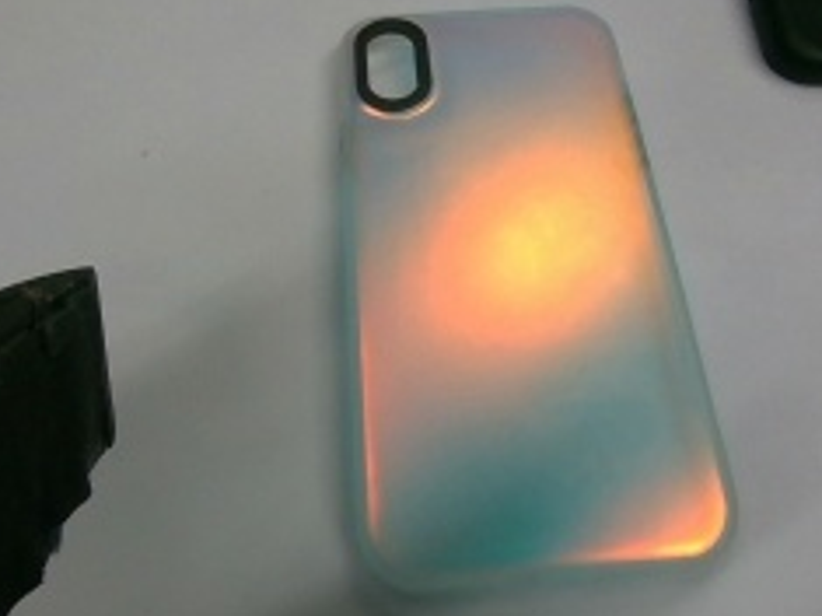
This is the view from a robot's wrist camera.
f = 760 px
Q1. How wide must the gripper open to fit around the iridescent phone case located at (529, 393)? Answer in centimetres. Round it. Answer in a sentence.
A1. The real width of the iridescent phone case located at (529, 393) is roughly 8 centimetres.

